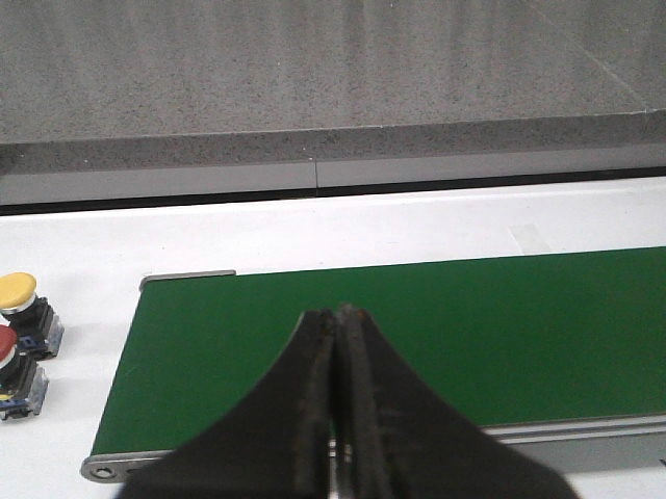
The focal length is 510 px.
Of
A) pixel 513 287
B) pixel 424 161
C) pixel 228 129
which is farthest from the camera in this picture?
pixel 424 161

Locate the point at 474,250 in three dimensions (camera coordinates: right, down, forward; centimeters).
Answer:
(14.9, 2.3, 54.8)

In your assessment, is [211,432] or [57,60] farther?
[57,60]

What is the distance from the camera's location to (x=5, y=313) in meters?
0.411

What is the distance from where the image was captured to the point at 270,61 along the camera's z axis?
712 millimetres

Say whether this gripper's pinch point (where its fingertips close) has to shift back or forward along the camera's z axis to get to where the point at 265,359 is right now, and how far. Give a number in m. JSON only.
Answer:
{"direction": "forward", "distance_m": 0.250}

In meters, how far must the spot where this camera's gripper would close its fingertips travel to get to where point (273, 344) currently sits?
0.269

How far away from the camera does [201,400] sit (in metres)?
0.343

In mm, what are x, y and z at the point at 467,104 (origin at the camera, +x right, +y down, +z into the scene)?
(156, -144, 599)

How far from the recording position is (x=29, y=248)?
565 millimetres

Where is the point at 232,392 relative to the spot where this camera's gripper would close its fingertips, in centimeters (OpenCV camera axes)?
(-6.8, 7.8, 23.1)

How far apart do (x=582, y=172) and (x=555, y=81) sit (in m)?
0.117

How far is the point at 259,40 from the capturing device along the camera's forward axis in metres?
0.775

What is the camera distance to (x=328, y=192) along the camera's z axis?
24.92 inches

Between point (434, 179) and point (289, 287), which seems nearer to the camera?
point (289, 287)

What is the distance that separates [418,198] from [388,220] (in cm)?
5.8

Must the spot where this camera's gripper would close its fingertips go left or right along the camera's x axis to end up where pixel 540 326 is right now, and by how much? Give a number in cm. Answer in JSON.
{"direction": "right", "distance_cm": 15.2}

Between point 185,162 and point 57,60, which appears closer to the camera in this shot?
point 185,162

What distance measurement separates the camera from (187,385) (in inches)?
13.87

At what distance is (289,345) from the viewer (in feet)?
0.304

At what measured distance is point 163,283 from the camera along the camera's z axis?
426 mm

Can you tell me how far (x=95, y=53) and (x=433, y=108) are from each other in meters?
0.495

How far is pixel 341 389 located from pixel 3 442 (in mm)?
410

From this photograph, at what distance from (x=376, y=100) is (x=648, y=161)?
0.335m

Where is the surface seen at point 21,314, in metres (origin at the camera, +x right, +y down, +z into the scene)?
(-0.253, 0.070, 0.419)

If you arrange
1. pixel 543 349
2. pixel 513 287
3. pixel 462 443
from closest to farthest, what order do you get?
1. pixel 462 443
2. pixel 543 349
3. pixel 513 287

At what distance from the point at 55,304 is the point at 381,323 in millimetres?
328
